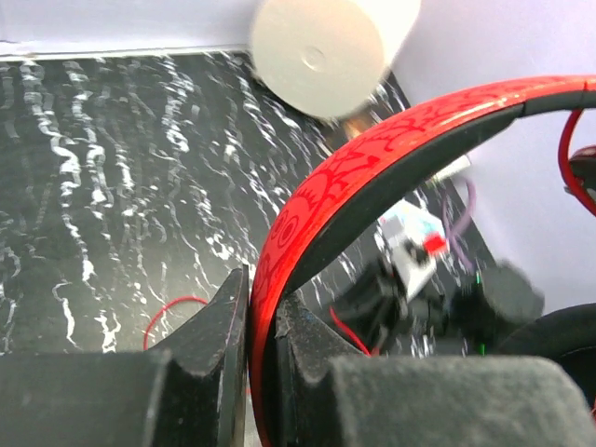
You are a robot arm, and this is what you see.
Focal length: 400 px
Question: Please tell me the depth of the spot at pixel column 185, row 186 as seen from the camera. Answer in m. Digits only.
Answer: 0.620

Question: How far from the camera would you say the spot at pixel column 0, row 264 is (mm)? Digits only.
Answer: 475

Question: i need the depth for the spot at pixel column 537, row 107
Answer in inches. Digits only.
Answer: 4.0

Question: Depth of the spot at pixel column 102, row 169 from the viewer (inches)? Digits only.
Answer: 22.7

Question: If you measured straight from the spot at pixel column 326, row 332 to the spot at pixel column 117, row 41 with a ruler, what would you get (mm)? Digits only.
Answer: 731

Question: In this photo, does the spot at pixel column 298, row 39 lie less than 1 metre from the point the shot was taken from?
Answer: Yes.

